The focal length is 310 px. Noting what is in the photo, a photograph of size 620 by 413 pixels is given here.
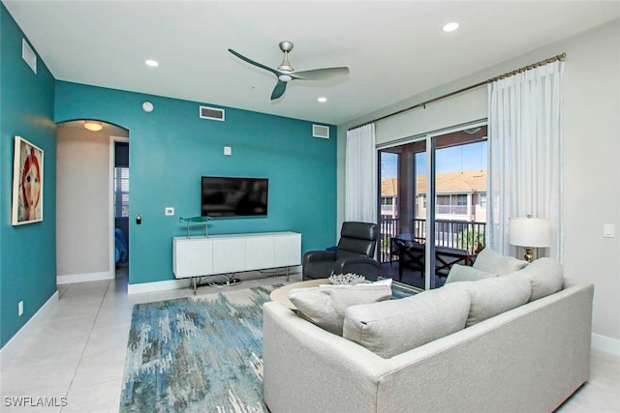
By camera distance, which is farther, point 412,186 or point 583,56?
point 412,186

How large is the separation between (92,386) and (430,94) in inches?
183

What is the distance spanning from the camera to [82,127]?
16.2ft

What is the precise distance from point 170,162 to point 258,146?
1402 mm

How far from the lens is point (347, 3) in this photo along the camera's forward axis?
237 centimetres

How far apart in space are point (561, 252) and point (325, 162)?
3.88m

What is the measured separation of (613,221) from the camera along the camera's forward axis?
263 cm

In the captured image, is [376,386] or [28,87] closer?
[376,386]

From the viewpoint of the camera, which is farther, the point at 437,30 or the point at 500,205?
the point at 500,205

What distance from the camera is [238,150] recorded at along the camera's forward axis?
5.07 metres

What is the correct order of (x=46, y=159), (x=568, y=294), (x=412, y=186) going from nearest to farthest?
(x=568, y=294)
(x=46, y=159)
(x=412, y=186)

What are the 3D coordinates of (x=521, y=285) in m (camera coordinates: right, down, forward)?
(1.24, 0.46, 1.80)

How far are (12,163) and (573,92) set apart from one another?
5.01 meters

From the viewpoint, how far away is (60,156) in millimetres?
4789

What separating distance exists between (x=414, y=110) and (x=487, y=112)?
3.59ft

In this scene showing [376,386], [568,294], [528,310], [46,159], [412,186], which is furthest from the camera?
[412,186]

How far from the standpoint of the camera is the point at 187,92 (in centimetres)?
429

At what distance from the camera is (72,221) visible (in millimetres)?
4910

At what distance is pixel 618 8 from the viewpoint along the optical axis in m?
2.45

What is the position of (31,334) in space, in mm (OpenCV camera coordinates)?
(-2633, 1209, 2916)

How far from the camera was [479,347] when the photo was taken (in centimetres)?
135

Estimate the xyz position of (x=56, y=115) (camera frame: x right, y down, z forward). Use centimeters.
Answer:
(-317, -114, 386)

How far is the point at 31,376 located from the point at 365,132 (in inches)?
192
